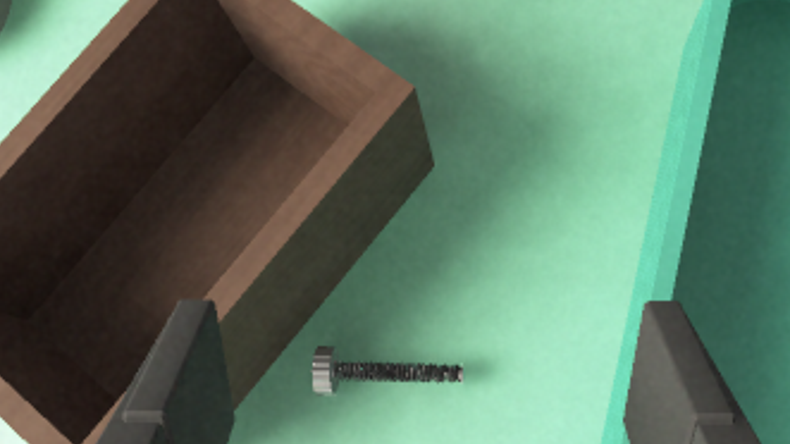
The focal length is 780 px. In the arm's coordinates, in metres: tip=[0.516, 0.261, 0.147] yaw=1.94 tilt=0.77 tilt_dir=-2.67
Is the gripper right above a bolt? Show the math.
Bolt: at (375, 371)
Where the gripper would land if it went straight down: (466, 404)
Gap right in the picture ≈ -0.026 m
Gap up in the picture ≈ 0.009 m
Picture right, in the arm's axes = (cos(yaw), sin(yaw)) = (cos(1.94), sin(1.94)) = (-0.361, 0.933)
Picture up, in the arm's axes = (-sin(yaw), cos(yaw)) = (-0.933, -0.361)
Move = gap right × picture right + gap up × picture up = -0.026 × (-0.361, 0.933) + 0.009 × (-0.933, -0.361) = (0.001, -0.028) m
Target = tip + move = (0.516, 0.261) + (0.001, -0.028) = (0.517, 0.233) m
Distance to move = √(0.001² + (-0.028)²) = 0.028 m
Lined up (within 0.02 m)? 0.028 ≥ 0.02, so no
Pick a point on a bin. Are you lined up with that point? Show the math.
Bin: at (161, 201)
Where the gripper would land if it went straight down: (466, 404)
Gap right in the picture ≈ -0.098 m
Gap up in the picture ≈ 0.066 m
Picture right, in the arm's axes = (cos(yaw), sin(yaw)) = (cos(1.94), sin(1.94)) = (-0.361, 0.933)
Picture up, in the arm's axes = (-sin(yaw), cos(yaw)) = (-0.933, -0.361)
Move = gap right × picture right + gap up × picture up = -0.098 × (-0.361, 0.933) + 0.066 × (-0.933, -0.361) = (-0.026, -0.115) m
Target = tip + move = (0.516, 0.261) + (-0.026, -0.115) = (0.490, 0.146) m
Distance to move = √((-0.026)² + (-0.115)²) = 0.118 m
Lined up (within 0.02 m)? 0.118 ≥ 0.02, so no
